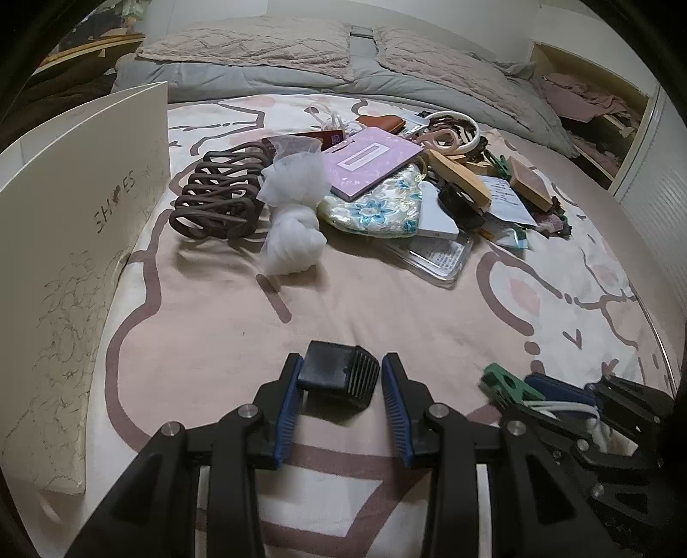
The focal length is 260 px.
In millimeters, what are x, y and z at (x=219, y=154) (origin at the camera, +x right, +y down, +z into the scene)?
(-95, -110, 170)

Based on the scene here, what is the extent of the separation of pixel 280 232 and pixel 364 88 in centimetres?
76.7

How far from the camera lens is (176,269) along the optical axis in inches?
5.71

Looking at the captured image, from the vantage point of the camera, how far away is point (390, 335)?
140 millimetres

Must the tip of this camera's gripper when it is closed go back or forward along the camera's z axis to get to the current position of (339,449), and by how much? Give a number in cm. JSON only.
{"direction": "back", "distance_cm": 3.0}

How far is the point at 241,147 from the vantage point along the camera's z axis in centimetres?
17.5

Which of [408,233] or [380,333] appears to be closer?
[380,333]

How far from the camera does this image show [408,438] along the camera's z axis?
7.0 cm

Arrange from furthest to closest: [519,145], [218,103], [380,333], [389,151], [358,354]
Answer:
[519,145] → [218,103] → [389,151] → [380,333] → [358,354]

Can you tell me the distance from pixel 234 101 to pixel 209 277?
16.40 inches

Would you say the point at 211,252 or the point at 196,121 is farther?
the point at 196,121

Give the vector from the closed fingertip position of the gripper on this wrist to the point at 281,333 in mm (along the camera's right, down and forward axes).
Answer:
(-30, -15, 3)

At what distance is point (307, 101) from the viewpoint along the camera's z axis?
38.1 centimetres

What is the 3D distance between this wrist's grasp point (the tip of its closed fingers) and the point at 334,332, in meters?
0.017

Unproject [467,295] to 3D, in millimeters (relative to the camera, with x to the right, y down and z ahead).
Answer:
(88, 0, 167)

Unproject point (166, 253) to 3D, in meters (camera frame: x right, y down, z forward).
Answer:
(-0.118, -0.028, 0.149)

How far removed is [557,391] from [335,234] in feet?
0.591

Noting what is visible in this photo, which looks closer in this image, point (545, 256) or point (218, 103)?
point (545, 256)

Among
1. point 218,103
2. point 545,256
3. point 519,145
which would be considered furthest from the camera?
point 519,145

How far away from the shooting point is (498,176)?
10.33 inches

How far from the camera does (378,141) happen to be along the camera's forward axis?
0.210 metres

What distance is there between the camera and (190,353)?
0.117m

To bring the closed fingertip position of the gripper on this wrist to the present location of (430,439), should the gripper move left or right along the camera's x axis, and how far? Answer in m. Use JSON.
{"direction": "right", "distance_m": 0.027}

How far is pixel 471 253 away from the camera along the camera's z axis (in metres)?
0.197

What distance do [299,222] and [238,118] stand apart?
0.340 metres

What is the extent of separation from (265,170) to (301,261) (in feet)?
0.220

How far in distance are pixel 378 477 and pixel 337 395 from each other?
0.042 m
